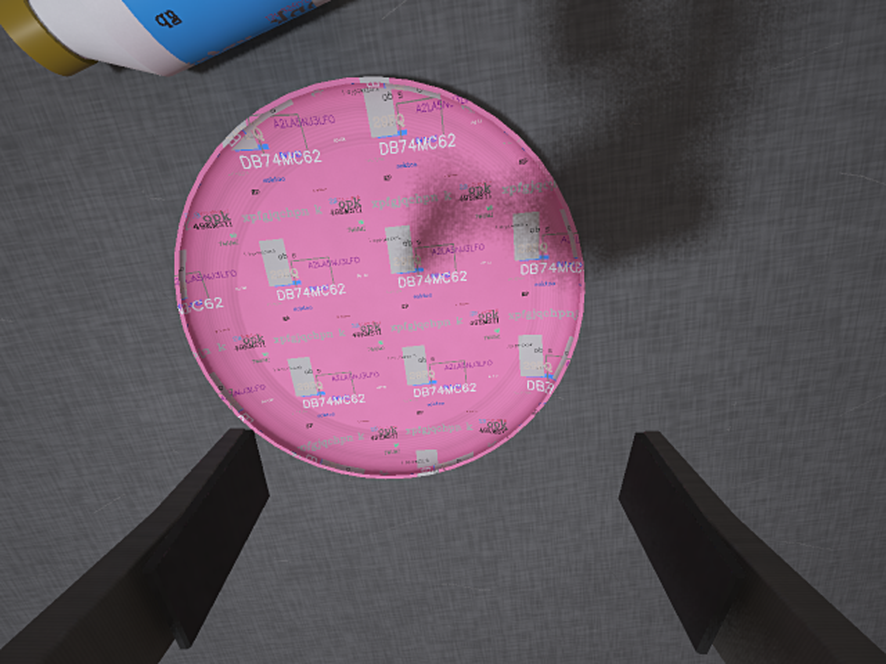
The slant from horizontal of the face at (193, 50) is 86°.
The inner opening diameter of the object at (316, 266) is 8.6 inches.
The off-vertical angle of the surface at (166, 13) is 39°.
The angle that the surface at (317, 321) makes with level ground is 0°.
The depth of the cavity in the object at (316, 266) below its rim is 0.5 inches.
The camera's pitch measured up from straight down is 18°.
